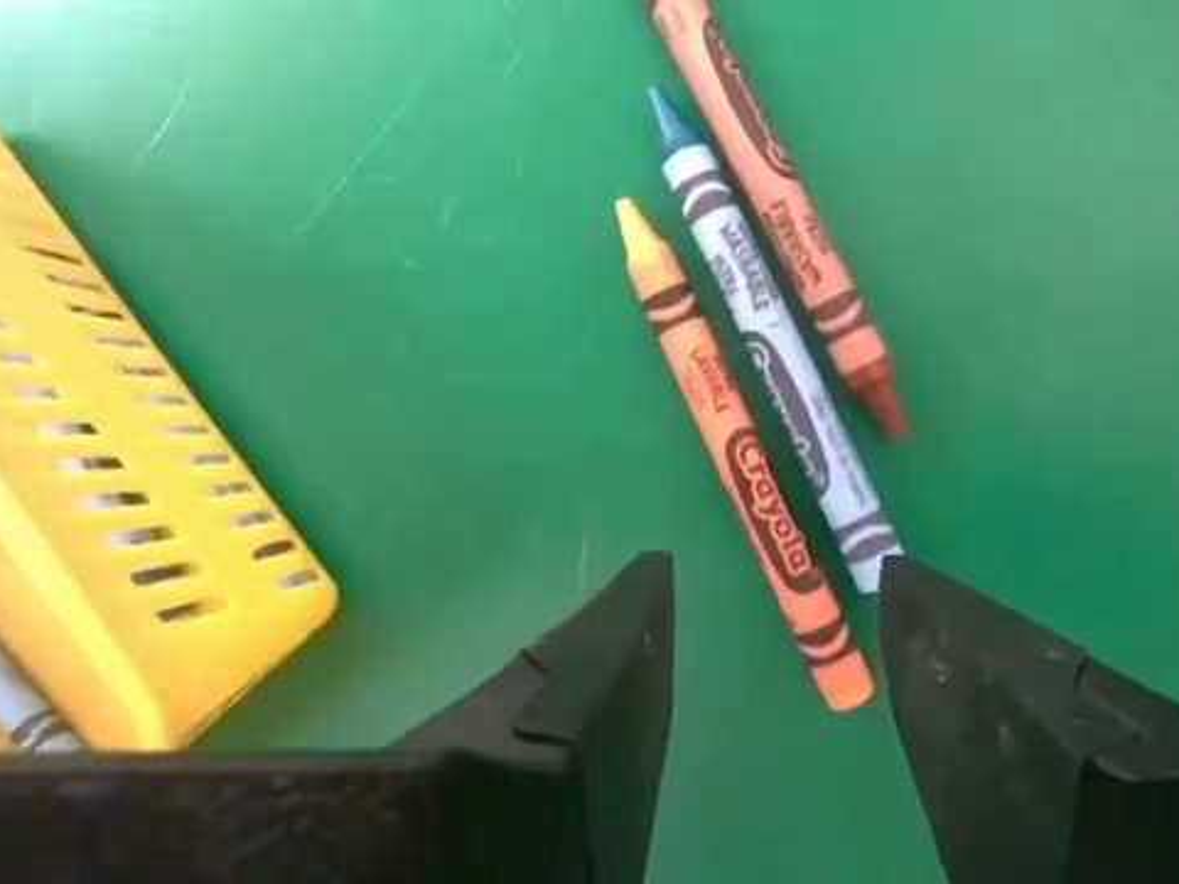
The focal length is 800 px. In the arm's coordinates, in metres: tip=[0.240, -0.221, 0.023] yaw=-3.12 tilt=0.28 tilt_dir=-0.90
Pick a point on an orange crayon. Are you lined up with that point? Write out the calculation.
Orange crayon: pixel (745, 467)
Where the gripper would land: (791, 550)
Error right in the image ~ -0.008 m
Error up in the image ~ 0.014 m
Image right, in the arm's axes = (cos(yaw), sin(yaw)) = (cos(-3.12), sin(-3.12)) = (-1.000, -0.022)
Image up, in the arm's axes = (-sin(yaw), cos(yaw)) = (0.022, -1.000)
Move = error right * image right + error up * image up = -0.008 * (-1.000, -0.022) + 0.014 * (0.022, -1.000) = (0.008, -0.014) m
Target = tip + move = (0.240, -0.221) + (0.008, -0.014) = (0.248, -0.235) m
Distance to move = sqrt(0.008**2 + (-0.014)**2) = 0.016 m
Lined up (within 0.02 m)? 0.016 < 0.02, so yes
